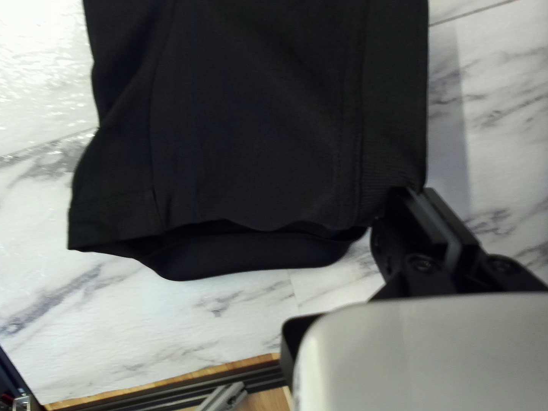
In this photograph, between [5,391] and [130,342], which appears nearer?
[130,342]

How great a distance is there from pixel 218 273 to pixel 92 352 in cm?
17.8

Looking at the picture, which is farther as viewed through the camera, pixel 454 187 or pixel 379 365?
pixel 454 187

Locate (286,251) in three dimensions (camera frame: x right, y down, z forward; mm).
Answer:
(10, 39, 341)

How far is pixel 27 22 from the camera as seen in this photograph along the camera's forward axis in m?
0.289

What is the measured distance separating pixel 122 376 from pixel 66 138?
259 millimetres

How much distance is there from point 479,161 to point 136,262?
0.318 m

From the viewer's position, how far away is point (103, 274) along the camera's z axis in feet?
1.222

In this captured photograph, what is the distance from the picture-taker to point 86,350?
40.5 centimetres

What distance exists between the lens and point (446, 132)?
0.343 meters

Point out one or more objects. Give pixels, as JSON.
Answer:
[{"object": "t-shirt", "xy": [250, 136]}]

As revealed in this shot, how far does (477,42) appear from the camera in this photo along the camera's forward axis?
318 millimetres

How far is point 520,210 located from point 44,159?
0.420 m

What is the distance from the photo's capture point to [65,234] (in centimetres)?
35.4

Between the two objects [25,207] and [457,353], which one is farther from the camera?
[25,207]

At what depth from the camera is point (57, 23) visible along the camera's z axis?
11.44 inches

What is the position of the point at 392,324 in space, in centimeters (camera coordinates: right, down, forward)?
(2.1, 2.1, 7.4)

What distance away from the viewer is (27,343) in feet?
1.301
